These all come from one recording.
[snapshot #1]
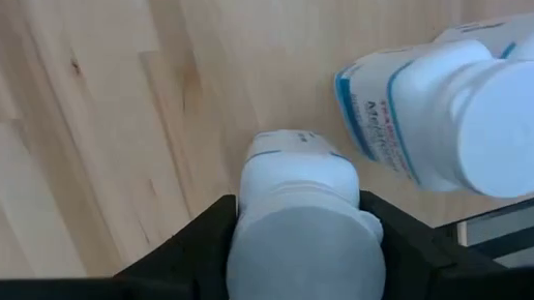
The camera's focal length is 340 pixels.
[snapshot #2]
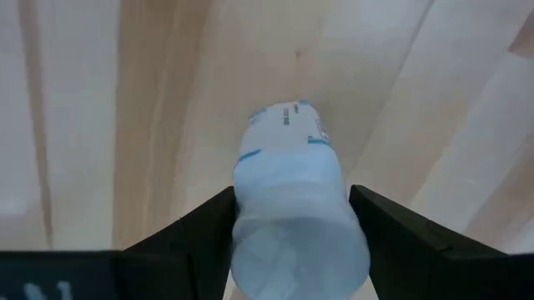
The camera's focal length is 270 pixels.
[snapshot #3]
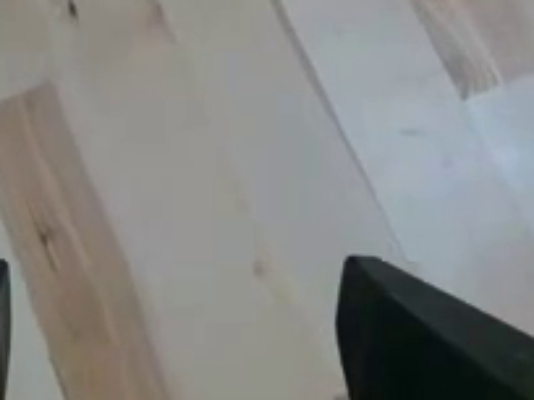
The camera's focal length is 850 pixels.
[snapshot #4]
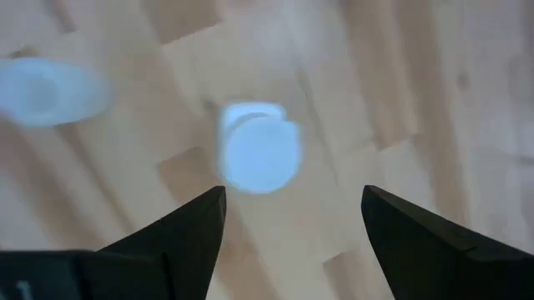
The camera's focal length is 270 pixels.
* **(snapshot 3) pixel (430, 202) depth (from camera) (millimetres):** 321
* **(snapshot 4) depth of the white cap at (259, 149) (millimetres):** 132
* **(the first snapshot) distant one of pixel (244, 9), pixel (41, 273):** pixel (41, 273)
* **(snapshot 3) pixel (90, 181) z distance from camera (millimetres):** 323
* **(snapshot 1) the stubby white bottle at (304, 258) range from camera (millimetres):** 74
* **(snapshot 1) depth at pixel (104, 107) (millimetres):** 286
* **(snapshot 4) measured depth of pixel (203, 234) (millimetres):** 80
